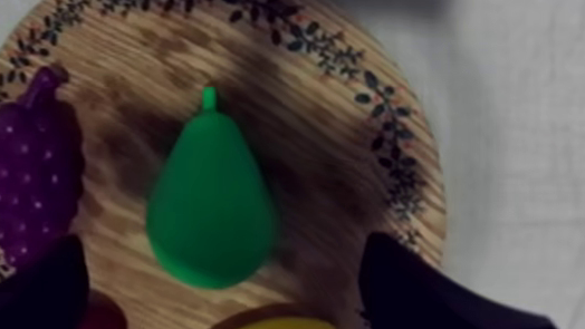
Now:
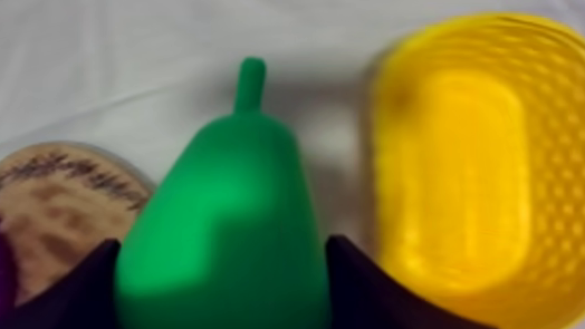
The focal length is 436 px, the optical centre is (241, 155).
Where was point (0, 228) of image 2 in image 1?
[62, 92]
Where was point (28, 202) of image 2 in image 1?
[127, 53]
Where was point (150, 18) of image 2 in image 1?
out of view
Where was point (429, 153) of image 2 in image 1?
out of view
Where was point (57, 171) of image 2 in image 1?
[208, 3]
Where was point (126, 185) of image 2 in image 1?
[359, 56]
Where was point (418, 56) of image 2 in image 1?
out of view
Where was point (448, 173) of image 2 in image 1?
out of view
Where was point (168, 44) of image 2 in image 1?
out of view
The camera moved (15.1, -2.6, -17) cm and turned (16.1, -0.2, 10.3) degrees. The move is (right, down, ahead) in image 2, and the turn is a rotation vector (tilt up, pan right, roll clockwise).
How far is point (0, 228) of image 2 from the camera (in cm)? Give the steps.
In image 1: (62, 92)
Lens distortion: too large to triangulate
Estimated depth ≈ 40.6 cm
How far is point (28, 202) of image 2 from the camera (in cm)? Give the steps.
In image 1: (127, 53)
Lens distortion: too large to triangulate
Estimated depth ≈ 39.8 cm
